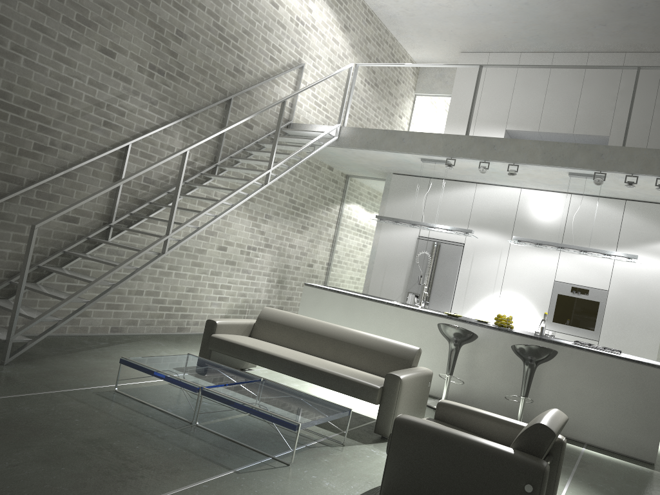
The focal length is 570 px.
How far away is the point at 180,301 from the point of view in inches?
291

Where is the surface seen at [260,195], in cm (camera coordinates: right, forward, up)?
(-103, 847, 77)

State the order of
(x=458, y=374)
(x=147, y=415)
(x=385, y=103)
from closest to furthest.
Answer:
(x=147, y=415), (x=458, y=374), (x=385, y=103)

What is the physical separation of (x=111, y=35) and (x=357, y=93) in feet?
17.8

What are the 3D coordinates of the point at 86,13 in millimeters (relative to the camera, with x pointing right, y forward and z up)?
(-2376, 5582, 2288)

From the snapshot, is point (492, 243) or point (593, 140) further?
point (593, 140)

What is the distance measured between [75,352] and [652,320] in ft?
22.8

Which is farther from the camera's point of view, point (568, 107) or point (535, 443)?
point (568, 107)

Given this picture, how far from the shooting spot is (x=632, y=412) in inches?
229

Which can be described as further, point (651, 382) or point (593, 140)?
point (593, 140)

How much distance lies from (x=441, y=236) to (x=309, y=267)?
7.96ft

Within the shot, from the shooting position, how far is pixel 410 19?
10.5m

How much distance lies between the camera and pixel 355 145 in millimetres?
8184

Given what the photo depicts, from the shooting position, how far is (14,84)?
5092mm

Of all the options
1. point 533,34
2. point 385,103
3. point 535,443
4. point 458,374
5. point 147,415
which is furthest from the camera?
point 385,103

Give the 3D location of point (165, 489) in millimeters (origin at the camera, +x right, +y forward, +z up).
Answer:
(-840, 2917, -1235)

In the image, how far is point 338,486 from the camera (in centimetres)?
343

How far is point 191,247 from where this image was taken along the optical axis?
291 inches

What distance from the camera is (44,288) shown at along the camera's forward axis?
5.30 meters

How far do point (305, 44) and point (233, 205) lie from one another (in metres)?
3.55

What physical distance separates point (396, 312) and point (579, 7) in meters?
5.74

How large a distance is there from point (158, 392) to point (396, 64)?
5577mm

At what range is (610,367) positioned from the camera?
19.6 ft
